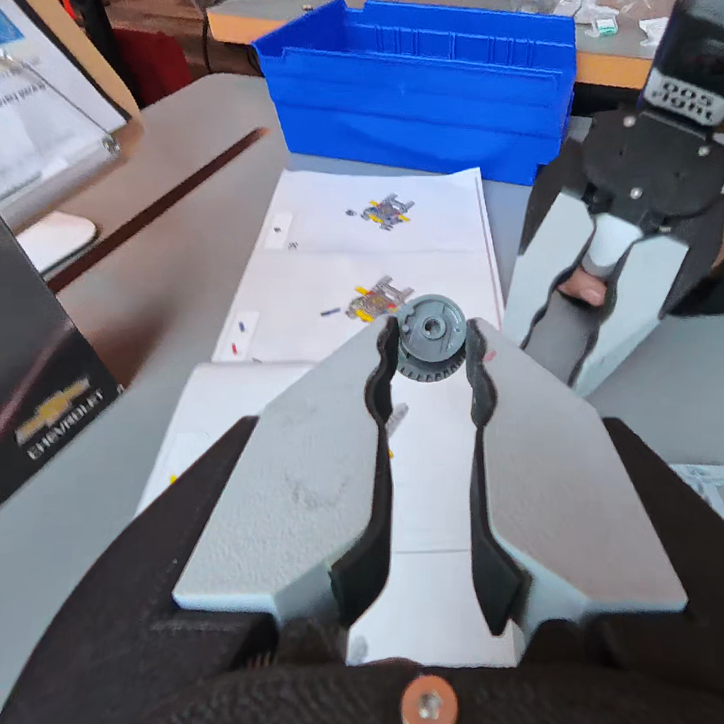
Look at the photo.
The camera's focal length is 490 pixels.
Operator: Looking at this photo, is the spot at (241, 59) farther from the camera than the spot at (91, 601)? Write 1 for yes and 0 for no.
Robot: 1
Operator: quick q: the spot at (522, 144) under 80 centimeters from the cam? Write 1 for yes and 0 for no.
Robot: 1
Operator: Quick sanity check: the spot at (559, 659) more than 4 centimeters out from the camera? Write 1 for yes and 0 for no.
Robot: 1
